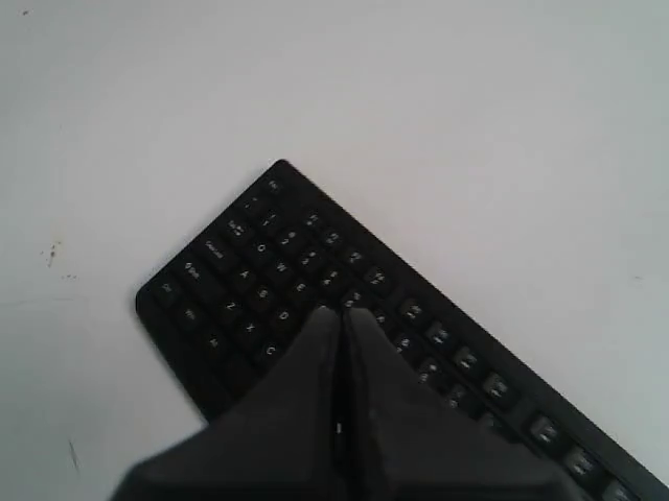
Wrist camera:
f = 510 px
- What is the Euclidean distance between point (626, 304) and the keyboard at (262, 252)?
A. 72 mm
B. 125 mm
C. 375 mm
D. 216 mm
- D
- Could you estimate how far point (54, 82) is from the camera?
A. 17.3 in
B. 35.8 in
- A
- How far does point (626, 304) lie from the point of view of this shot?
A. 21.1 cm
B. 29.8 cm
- B
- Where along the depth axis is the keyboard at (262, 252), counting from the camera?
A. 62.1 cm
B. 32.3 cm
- B
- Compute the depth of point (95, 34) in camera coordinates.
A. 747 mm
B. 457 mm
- B
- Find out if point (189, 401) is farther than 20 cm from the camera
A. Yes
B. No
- A
